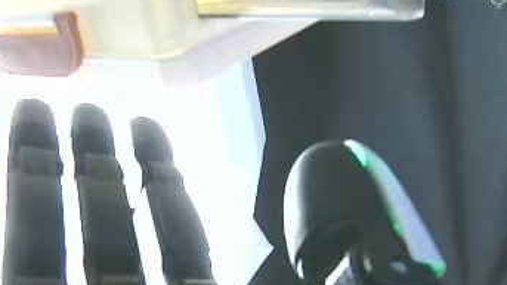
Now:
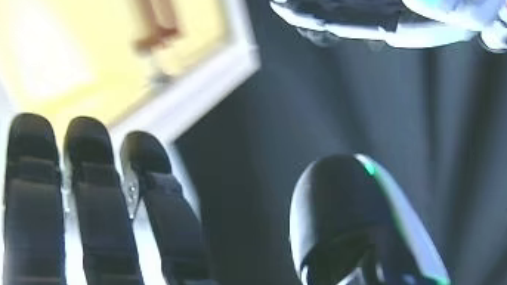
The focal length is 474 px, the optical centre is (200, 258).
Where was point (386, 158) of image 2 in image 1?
[472, 132]
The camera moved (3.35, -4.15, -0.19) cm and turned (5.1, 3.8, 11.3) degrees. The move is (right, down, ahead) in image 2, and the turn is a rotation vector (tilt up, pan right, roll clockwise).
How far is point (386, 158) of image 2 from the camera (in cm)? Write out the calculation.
Match in image 1: (472, 132)
Lens distortion: too large to triangulate
Depth by eye ≈ 77.8 cm
